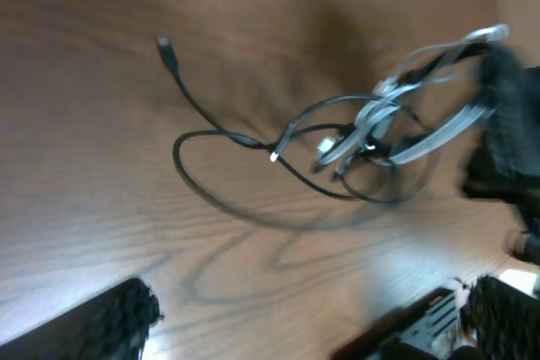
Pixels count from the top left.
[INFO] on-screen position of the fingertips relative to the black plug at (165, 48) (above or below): below
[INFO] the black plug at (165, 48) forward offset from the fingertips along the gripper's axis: 253 mm
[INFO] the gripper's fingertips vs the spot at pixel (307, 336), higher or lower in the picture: higher
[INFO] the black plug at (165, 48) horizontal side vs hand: left
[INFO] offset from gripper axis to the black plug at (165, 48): left: 136 mm, up: 50 mm
